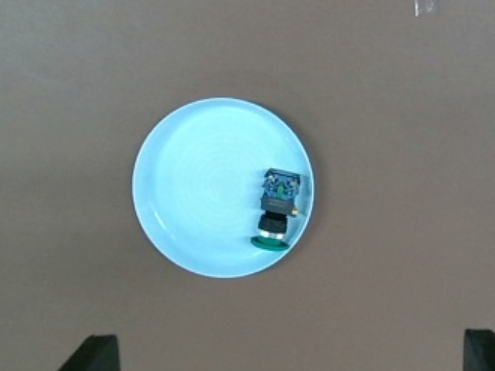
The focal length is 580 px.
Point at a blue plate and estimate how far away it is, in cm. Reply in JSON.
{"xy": [194, 193], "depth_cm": 59.8}
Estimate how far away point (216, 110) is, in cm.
58.9
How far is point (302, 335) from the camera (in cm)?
61.2
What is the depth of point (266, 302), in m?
0.610
